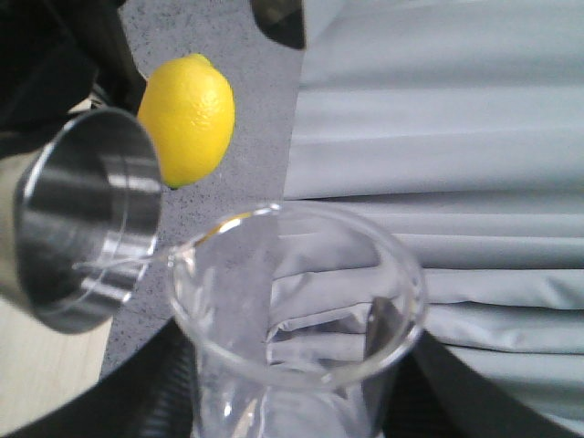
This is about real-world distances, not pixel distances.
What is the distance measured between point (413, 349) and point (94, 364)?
0.822 ft

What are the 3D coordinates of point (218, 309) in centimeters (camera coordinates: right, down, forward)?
(-1.8, 2.4, 10.6)

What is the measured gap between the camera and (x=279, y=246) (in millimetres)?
106

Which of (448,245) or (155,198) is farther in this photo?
(448,245)

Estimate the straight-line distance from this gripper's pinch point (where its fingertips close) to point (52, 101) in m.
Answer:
0.096

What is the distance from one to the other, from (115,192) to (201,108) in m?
0.179

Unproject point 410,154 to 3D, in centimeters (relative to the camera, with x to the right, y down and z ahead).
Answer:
(16.1, -7.6, 62.6)

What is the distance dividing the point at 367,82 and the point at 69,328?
68.8cm

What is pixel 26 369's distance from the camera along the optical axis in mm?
232

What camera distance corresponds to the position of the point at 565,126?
581 millimetres

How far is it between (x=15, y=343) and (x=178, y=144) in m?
0.138

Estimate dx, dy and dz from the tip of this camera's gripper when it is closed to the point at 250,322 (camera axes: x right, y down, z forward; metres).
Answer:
(-0.013, -0.001, 0.005)

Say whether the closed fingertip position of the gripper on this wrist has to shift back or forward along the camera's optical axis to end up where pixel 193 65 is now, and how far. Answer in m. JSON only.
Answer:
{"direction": "forward", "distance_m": 0.169}

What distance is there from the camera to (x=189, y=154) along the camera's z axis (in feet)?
0.933

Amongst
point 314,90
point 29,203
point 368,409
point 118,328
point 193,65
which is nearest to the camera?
point 29,203

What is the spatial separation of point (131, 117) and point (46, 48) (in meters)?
0.040

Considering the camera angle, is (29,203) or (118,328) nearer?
(29,203)

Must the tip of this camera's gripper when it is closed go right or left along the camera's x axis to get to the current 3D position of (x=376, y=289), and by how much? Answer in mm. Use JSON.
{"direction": "right", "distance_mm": 18}

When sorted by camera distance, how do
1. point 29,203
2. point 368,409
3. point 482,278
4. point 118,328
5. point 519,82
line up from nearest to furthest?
point 29,203 → point 368,409 → point 118,328 → point 482,278 → point 519,82

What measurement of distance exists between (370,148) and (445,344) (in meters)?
0.284

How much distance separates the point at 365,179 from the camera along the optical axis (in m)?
0.638

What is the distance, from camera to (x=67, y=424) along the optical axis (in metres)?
0.064

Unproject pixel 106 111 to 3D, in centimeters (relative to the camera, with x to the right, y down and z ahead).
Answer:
(-3.8, -1.9, 9.0)

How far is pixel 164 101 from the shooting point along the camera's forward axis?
0.906ft

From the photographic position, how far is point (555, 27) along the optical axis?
62.8cm

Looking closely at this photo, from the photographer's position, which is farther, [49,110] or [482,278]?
[482,278]

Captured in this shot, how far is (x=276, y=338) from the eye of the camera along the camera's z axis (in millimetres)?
138
